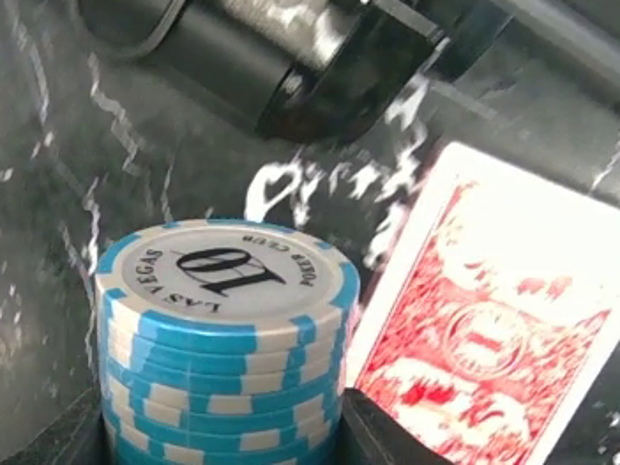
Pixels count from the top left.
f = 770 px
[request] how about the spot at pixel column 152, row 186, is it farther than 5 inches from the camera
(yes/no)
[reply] Yes
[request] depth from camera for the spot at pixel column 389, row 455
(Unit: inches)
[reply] That's 4.2 inches.
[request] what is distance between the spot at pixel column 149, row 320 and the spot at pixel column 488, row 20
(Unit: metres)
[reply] approx 0.101 metres
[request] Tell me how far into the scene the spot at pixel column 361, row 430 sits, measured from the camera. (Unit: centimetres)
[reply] Somewhere near 11.8 centimetres.
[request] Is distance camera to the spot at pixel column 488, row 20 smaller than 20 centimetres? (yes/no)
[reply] Yes
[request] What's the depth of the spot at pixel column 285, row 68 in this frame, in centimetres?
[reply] I'd say 19.6 centimetres.
